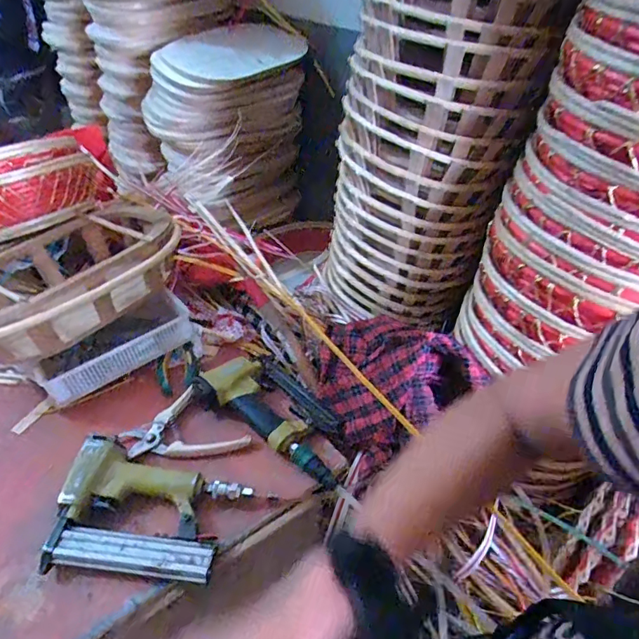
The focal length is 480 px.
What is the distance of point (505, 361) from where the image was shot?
2.215ft

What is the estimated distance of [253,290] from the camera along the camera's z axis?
833 mm

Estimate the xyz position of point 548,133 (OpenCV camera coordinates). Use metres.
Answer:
(0.259, -0.210, 0.545)

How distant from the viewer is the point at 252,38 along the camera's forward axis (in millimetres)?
1268

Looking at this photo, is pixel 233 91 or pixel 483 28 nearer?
pixel 483 28

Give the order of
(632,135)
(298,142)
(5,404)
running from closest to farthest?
(632,135), (5,404), (298,142)

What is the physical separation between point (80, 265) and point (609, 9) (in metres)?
0.910

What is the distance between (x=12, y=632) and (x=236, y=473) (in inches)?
10.96

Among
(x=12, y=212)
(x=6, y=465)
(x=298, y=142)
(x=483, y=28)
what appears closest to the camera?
(x=483, y=28)

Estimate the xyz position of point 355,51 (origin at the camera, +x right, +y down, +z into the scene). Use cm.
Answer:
(5.0, -37.1, 66.7)

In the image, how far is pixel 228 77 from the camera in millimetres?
1112

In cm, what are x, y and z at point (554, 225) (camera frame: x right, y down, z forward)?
(26.5, -10.6, 54.3)

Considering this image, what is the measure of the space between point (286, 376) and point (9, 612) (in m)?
0.428

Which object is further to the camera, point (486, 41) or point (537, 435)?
point (486, 41)

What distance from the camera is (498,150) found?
0.642 meters

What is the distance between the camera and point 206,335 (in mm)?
837

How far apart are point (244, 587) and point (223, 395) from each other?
25.8cm

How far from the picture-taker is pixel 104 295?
29.22 inches

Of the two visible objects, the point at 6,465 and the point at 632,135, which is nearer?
the point at 632,135

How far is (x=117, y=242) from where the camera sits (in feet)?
3.191

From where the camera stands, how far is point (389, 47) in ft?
2.022

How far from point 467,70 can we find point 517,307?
30.6cm

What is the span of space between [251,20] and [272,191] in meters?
0.427
